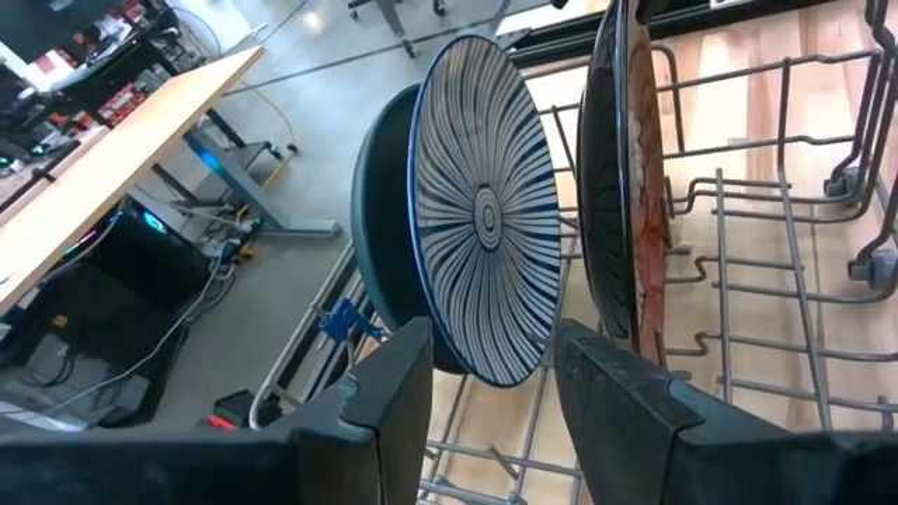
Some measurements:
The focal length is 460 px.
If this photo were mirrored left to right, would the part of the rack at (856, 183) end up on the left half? yes
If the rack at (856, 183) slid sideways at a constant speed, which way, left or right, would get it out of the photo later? left
